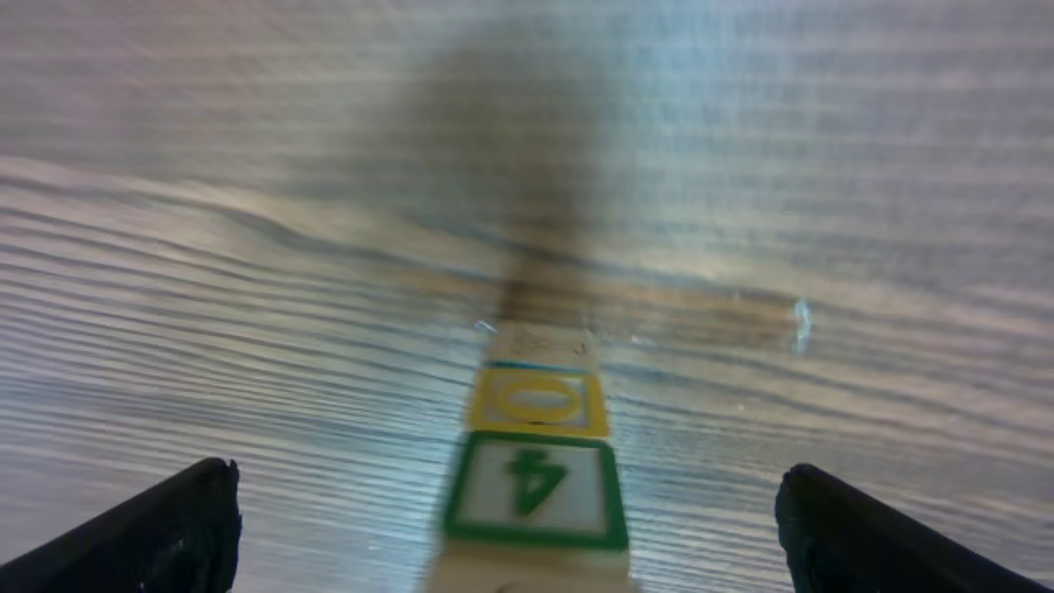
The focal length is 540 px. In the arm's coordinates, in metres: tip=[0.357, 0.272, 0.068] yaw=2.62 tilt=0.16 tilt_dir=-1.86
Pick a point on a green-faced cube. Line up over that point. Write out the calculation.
Green-faced cube: at (536, 496)
Spot straight below the gripper: (521, 490)
Error right in the image: about 0.003 m
Error up in the image: about 0.004 m
Image right, in the arm's axes = (cos(yaw), sin(yaw)) = (cos(2.62), sin(2.62)) = (-0.867, 0.498)
Image up, in the arm's axes = (-sin(yaw), cos(yaw)) = (-0.498, -0.867)
Move = error right * image right + error up * image up = 0.003 * (-0.867, 0.498) + 0.004 * (-0.498, -0.867) = (-0.005, -0.002) m
Goal = tip + move = (0.357, 0.272) + (-0.005, -0.002) = (0.352, 0.270) m
Length of the move = sqrt((-0.005)^2 + (-0.002)^2) = 0.005 m
Lined up already (within 0.02 m)? 0.005 < 0.02, so yes
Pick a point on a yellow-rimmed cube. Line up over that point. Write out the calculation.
Yellow-rimmed cube: at (532, 401)
Spot straight below the gripper: (521, 490)
Error right in the image: about 0.001 m
Error up in the image: about 0.005 m
Image right, in the arm's axes = (cos(yaw), sin(yaw)) = (cos(2.62), sin(2.62)) = (-0.867, 0.498)
Image up, in the arm's axes = (-sin(yaw), cos(yaw)) = (-0.498, -0.867)
Move = error right * image right + error up * image up = 0.001 * (-0.867, 0.498) + 0.005 * (-0.498, -0.867) = (-0.003, -0.004) m
Goal = tip + move = (0.357, 0.272) + (-0.003, -0.004) = (0.354, 0.268) m
Length of the move = sqrt((-0.003)^2 + (-0.004)^2) = 0.005 m
Lined up already (within 0.02 m)? 0.005 < 0.02, so yes
